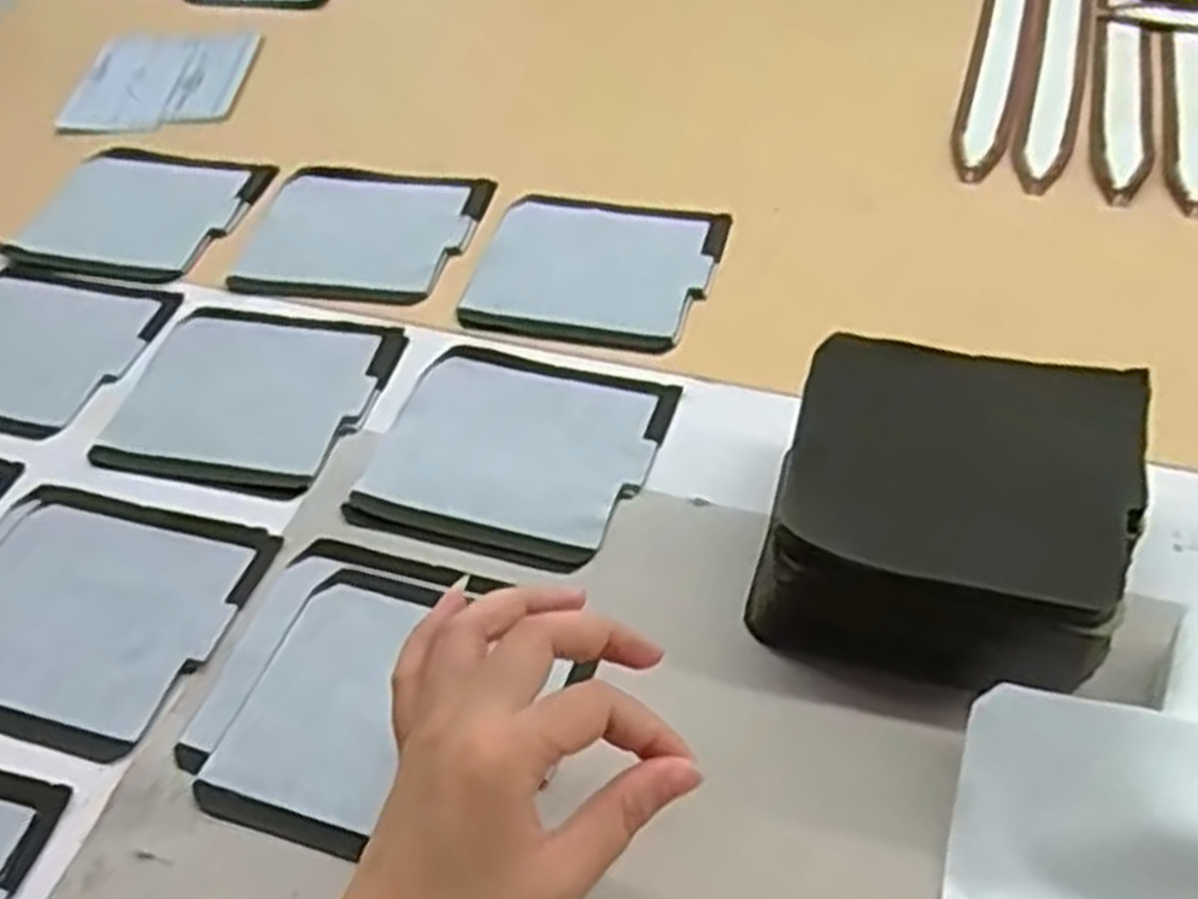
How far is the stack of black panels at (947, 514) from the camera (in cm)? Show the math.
Edges: (779, 473), (1135, 550)
Physical size ≈ 15.6 cm
Apparent size = √((1135 − 779)² + (550 − 473)²) = 364 px
Focal length ≈ 1060 px
Distance = focal length × physical size / apparent size = 1060 × 15.6 / 364 = 45.4 cm
